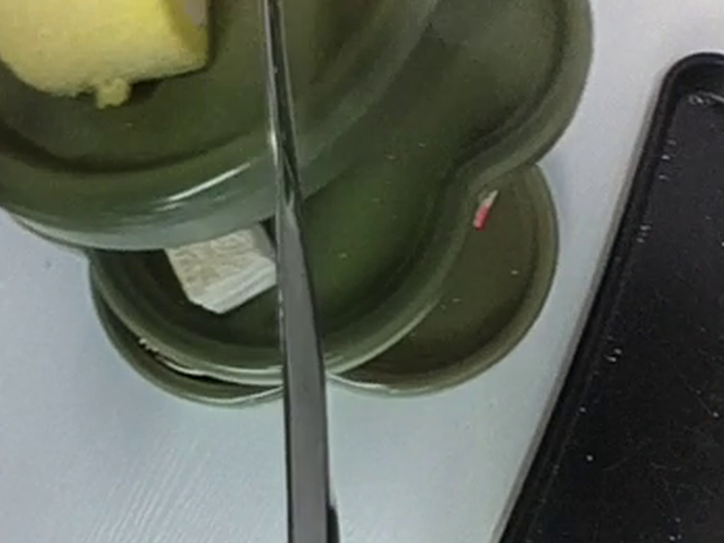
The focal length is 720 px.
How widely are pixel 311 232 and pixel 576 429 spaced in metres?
0.190

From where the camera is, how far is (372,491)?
35.3 centimetres

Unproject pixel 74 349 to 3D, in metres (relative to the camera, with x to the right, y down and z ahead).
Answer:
(-0.162, 0.043, 0.380)

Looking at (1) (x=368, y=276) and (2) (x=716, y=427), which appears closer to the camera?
(1) (x=368, y=276)

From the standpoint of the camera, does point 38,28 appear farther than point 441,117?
No

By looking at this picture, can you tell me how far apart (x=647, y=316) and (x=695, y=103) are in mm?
133

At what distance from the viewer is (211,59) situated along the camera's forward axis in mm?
132

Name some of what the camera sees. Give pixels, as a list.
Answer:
- stand (384, 128)

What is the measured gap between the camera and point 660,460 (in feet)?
1.129

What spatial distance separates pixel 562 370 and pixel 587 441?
0.128 ft

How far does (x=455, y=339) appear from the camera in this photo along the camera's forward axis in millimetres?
360

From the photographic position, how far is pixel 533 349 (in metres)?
0.363

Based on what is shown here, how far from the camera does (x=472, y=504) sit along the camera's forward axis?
348mm

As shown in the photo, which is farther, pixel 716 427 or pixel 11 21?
pixel 716 427

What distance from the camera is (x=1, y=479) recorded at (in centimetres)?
36.6

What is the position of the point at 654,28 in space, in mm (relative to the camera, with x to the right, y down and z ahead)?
(180, -151, 401)

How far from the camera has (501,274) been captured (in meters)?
0.367

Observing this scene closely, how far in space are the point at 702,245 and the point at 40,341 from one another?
0.377m
